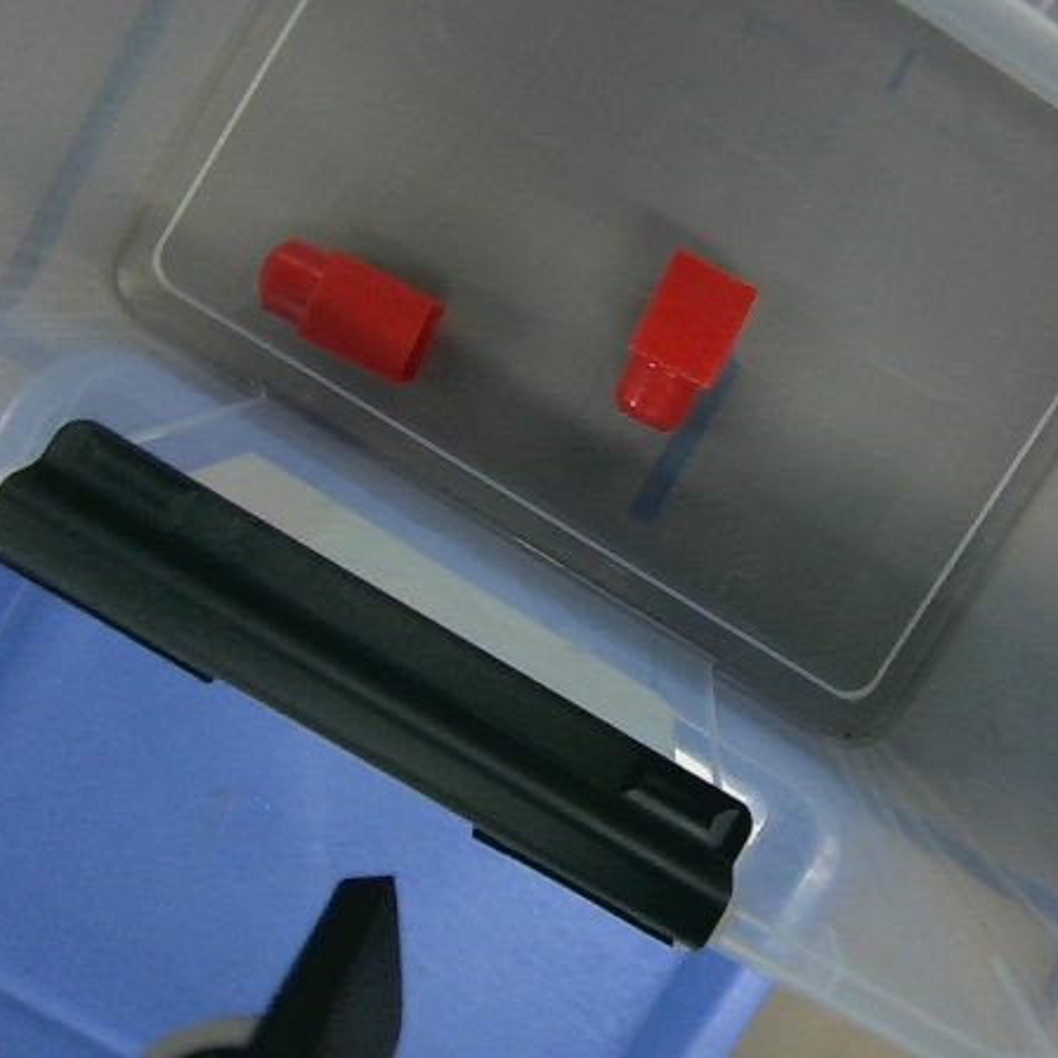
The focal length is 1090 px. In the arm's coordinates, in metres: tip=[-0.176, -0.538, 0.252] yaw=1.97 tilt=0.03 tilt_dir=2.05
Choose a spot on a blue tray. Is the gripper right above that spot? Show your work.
Blue tray: at (123, 844)
Spot straight below the gripper: (665, 582)
Gap right in the image ≈ -0.204 m
Gap up in the image ≈ -0.094 m
Image right, in the arm's axes = (cos(yaw), sin(yaw)) = (cos(1.97), sin(1.97)) = (-0.389, 0.921)
Image up, in the arm's axes = (-sin(yaw), cos(yaw)) = (-0.921, -0.389)
Move = gap right · image right + gap up · image up = -0.204 · (-0.389, 0.921) + (-0.094) · (-0.921, -0.389) = (0.166, -0.151) m
Goal = tip + move = (-0.176, -0.538) + (0.166, -0.151) = (-0.010, -0.689) m
Distance to move = √(0.166² + (-0.151)²) = 0.224 m
Lined up (within 0.02 m)? 0.224 ≥ 0.02, so no
